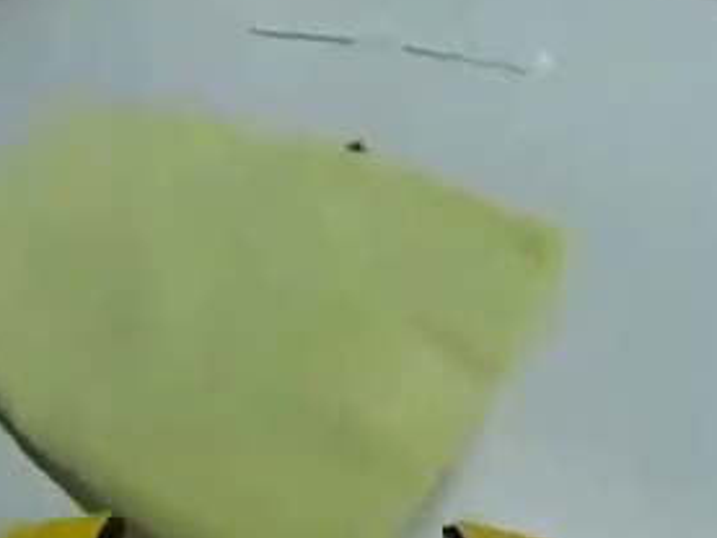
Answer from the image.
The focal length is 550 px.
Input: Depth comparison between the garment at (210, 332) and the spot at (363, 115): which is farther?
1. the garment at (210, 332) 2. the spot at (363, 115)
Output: 2.
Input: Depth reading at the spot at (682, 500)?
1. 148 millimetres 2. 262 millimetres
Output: 1.
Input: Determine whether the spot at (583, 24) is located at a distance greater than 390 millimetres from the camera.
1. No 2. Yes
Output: 2.
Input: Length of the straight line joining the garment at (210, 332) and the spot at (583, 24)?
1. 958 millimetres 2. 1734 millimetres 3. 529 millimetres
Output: 3.
